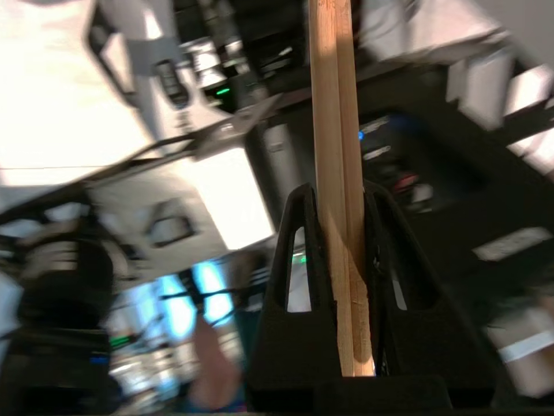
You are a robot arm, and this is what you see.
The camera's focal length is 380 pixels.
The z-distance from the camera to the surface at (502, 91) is 37.1 cm.
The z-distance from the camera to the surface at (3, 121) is 83.4 cm.
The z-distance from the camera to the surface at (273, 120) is 36.2 cm.
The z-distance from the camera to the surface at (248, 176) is 39.0 cm.
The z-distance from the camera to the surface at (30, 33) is 72.0 cm.
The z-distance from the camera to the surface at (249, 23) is 59.2 cm.
